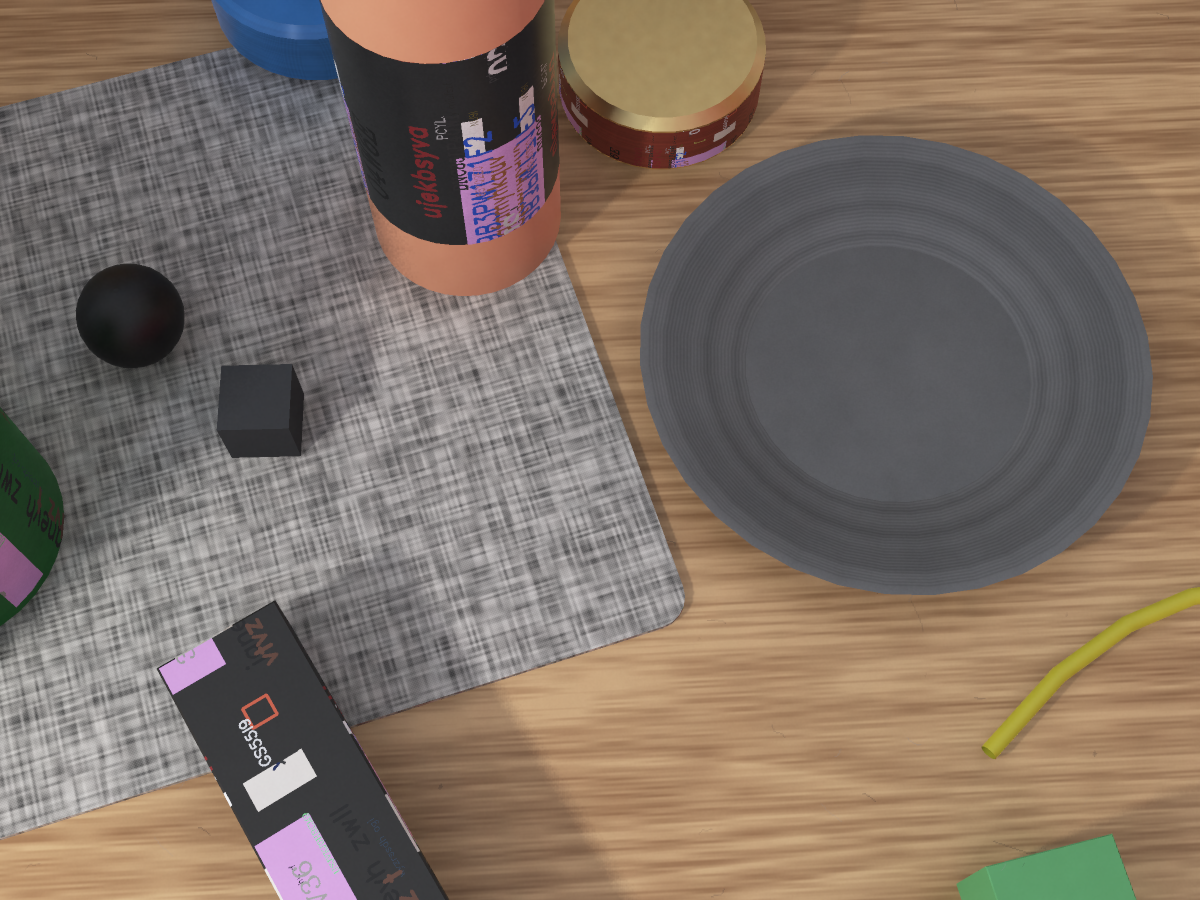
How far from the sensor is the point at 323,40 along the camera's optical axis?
630mm

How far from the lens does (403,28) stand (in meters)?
0.47

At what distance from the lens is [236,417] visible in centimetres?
56.8

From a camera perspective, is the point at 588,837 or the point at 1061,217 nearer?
the point at 588,837

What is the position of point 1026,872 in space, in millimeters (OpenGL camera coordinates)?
(136, -134, -493)

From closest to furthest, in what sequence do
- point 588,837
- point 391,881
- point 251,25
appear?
point 391,881, point 588,837, point 251,25

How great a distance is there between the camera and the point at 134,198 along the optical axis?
63.5 centimetres

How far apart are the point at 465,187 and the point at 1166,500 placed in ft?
0.95

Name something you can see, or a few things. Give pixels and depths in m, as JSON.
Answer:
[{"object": "can", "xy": [660, 77], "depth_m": 0.621}, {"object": "ball", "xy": [130, 315], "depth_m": 0.572}]

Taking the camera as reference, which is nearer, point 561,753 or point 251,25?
point 561,753

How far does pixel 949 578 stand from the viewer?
0.56 metres

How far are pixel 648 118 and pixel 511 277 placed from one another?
3.27 inches

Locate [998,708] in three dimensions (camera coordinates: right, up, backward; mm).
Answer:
(143, -93, -558)

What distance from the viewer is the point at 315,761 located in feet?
1.67

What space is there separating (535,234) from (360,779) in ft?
0.72

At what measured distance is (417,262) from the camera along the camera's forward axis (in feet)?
1.98

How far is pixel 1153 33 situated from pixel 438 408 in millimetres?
353

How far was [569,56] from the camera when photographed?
0.62m
